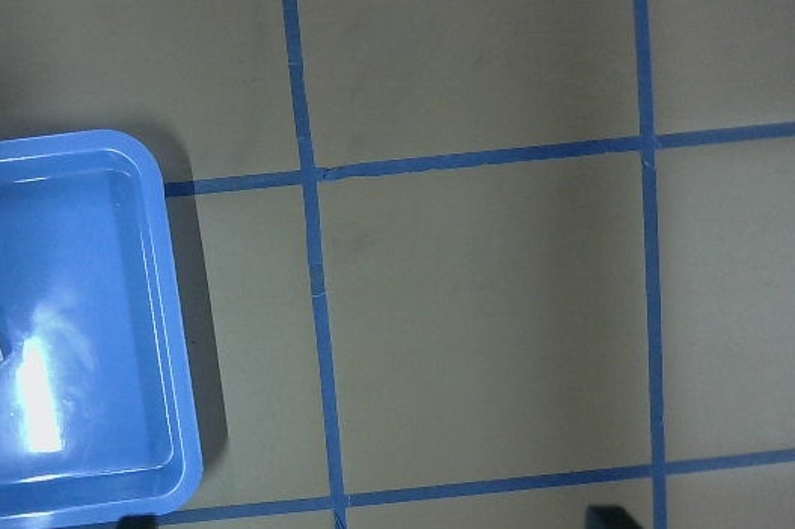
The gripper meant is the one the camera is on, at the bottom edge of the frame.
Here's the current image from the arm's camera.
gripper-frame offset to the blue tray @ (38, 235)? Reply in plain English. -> Estimate: 20.7 cm to the left, 4.7 cm up and 33.9 cm forward.
